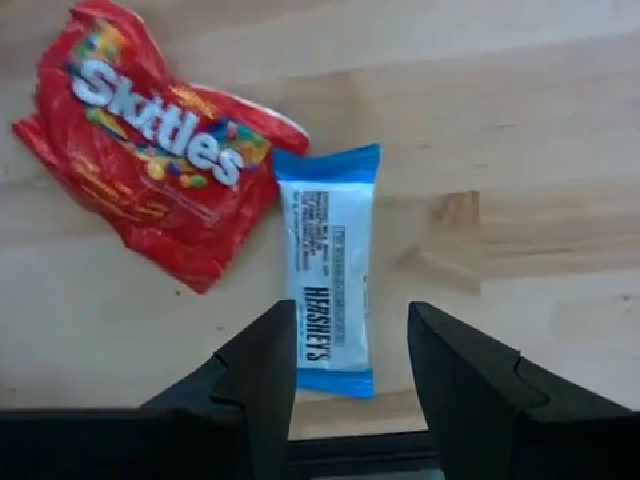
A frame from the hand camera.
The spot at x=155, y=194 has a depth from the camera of 13.9 cm.
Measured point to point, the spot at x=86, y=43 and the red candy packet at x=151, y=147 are 3.4 cm apart.
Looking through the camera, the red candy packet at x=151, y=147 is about 13.3 cm away.
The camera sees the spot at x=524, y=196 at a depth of 14.7 cm.
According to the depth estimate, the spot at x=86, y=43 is 12.4 cm from the camera.
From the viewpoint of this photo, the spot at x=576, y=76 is 13.5 cm away.
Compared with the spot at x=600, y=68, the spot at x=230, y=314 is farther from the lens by 3.0 cm.
